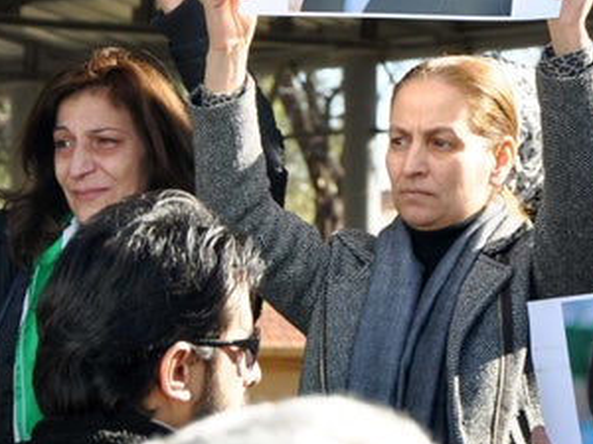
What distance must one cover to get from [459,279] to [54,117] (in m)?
0.81

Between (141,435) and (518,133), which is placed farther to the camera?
(518,133)

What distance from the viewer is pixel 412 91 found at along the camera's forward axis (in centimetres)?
339

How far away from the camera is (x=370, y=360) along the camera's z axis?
335 cm

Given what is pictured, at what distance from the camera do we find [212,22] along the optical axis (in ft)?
11.6

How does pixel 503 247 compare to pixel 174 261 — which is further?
pixel 503 247

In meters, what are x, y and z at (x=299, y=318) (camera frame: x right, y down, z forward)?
(0.00, 0.15, 3.69)

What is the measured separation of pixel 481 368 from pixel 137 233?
73cm

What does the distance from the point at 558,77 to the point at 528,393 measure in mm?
502

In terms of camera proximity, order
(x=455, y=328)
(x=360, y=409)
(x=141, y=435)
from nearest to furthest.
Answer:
(x=360, y=409) → (x=141, y=435) → (x=455, y=328)

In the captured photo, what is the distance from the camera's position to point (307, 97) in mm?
21774

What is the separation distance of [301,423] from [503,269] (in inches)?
65.3

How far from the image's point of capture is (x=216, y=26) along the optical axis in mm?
3534

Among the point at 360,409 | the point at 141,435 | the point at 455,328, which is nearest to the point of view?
the point at 360,409

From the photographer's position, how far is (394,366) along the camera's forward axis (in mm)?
3316

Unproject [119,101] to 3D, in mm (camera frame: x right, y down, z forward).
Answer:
(-285, -194, 3734)

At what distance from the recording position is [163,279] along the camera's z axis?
9.00 ft

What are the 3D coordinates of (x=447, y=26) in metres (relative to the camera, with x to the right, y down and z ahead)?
(1.13, -1.46, 17.33)

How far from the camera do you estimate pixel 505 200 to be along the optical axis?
3491mm

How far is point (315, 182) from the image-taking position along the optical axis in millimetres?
21951

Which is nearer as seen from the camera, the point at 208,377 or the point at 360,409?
the point at 360,409

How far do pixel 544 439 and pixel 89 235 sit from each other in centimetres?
83

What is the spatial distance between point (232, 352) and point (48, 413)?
23 cm
